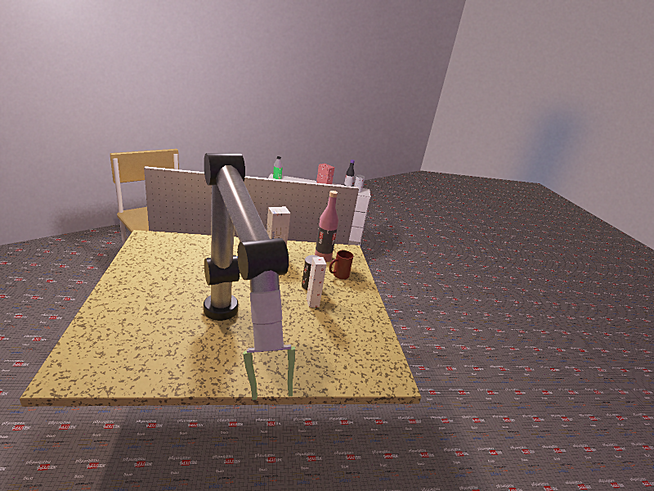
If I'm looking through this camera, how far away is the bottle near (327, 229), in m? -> 1.56 m
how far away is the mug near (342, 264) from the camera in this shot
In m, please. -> 1.51 m
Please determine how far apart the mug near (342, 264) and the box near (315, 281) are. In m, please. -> 0.23 m
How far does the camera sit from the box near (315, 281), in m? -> 1.30 m
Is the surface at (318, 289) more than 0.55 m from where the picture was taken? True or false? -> true
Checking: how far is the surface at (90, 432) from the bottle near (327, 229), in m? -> 1.37 m
